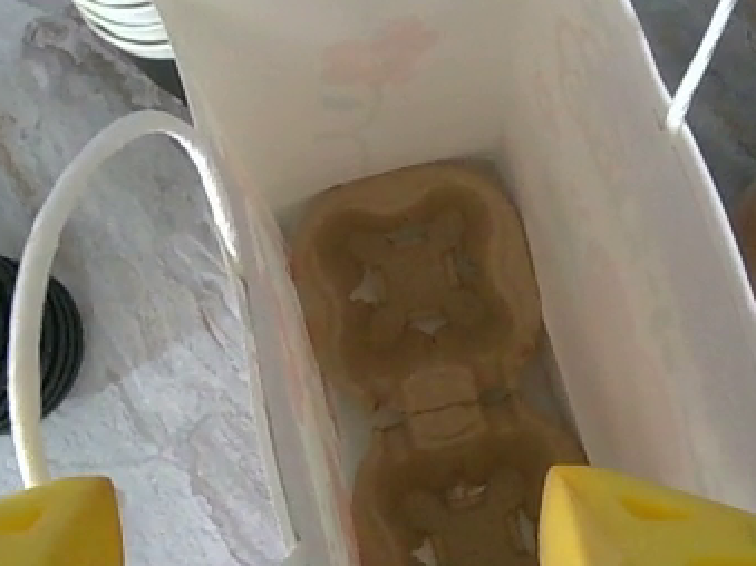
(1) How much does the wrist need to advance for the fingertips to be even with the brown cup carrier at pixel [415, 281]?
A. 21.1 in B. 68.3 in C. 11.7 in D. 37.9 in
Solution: C
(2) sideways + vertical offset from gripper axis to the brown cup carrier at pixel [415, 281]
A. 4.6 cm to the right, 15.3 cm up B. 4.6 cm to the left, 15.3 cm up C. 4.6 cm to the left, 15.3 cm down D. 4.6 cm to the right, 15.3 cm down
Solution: D
